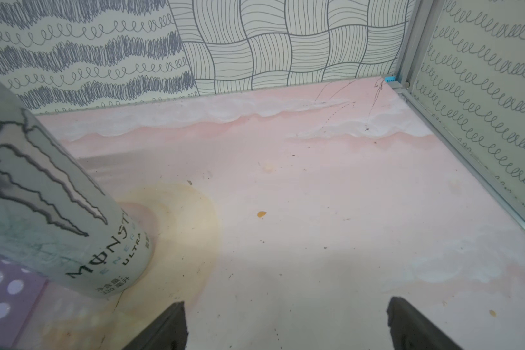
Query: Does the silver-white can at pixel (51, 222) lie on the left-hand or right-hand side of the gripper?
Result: Left.
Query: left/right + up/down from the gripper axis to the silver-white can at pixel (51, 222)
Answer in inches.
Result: 4.9 in to the left and 0.8 in up.
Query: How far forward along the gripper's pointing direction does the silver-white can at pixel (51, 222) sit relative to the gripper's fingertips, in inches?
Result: 1.2 in.
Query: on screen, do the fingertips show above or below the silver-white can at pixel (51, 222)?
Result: Below.
